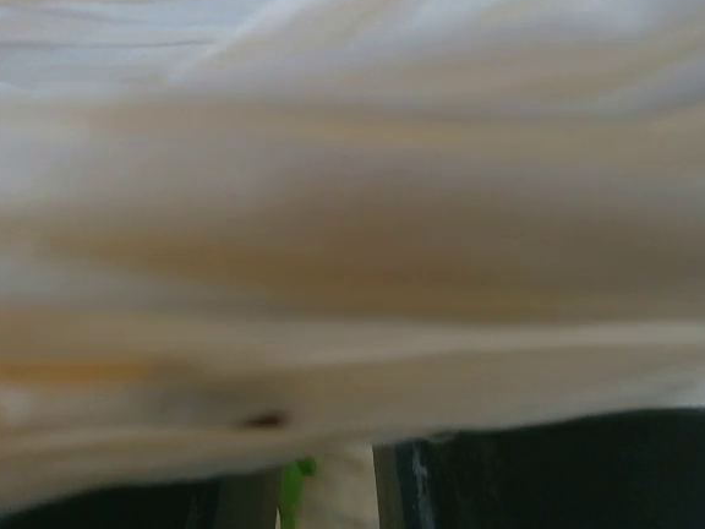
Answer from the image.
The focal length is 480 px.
farther from camera (pixel (x=651, y=114) vs pixel (x=462, y=82)) ... pixel (x=462, y=82)
estimated depth of pixel (x=508, y=179) ... 21.5 cm
pixel (x=482, y=197) depth estimate ... 22.0 cm
farthest of pixel (x=367, y=314) and pixel (x=512, y=235) ... pixel (x=512, y=235)
pixel (x=651, y=114) to pixel (x=482, y=197) dist ... 7.7 cm
distance from camera to pixel (x=464, y=232) ... 21.4 cm
